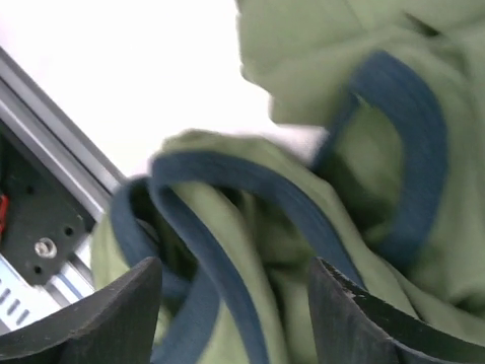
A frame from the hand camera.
Input: The green cloth located at (452, 103) should sit in the middle of the final image. Trimming is not allowed, only adding canvas: which side, right or left?
Output: right
Input: Should someone behind the camera, looking the same way, grab the navy trim strap located at (384, 81) with their right or left hand if they want to reach across their body?
Output: left
Input: If you push the navy trim strap located at (384, 81) sideways from its left side, as seen from the camera, does it move toward the gripper or away from the gripper?
Output: away from the gripper
Input: Is a small leftward camera yaw a good way to centre the green cloth located at (452, 103)?
Output: no
